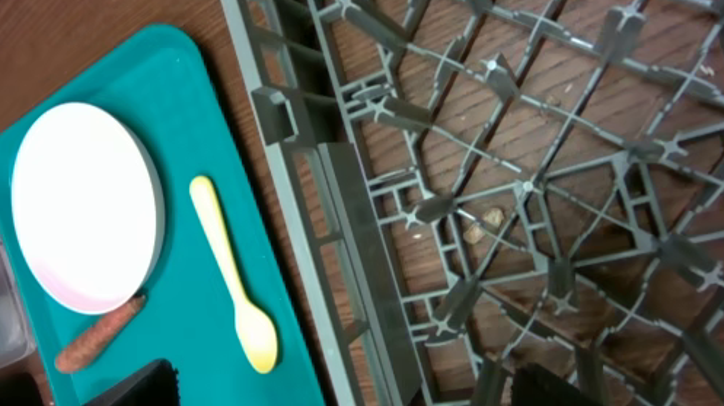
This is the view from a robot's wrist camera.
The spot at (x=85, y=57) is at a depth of 16 in.
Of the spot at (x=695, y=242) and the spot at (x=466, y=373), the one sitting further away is the spot at (x=466, y=373).
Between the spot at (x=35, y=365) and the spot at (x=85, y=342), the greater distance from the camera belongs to the spot at (x=35, y=365).
